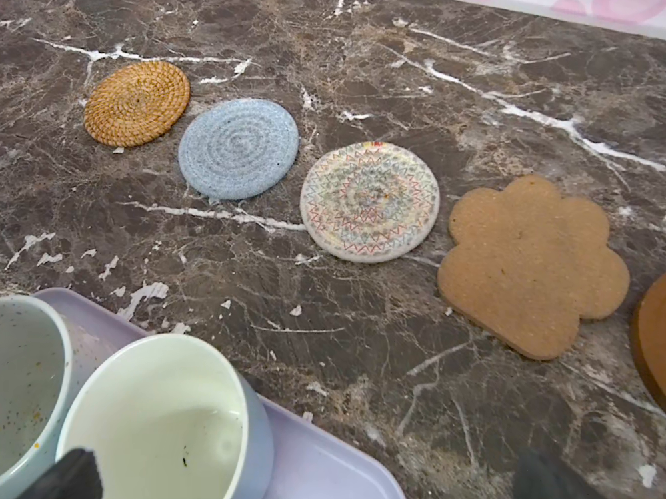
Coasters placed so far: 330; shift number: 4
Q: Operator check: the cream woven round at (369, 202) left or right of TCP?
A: Compared with the jaws, the cream woven round at (369, 202) is off to the right.
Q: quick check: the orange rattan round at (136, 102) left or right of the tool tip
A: Relative to the end effector, the orange rattan round at (136, 102) falls on the left.
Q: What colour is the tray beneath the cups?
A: Pale purple
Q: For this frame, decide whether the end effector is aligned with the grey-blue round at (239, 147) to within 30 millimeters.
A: No.
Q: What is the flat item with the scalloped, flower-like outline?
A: It looks like a flower-shaped coaster or mat.
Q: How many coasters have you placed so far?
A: You have placed 330 coasters so far.
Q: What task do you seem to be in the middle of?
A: Arranging coasters and cups
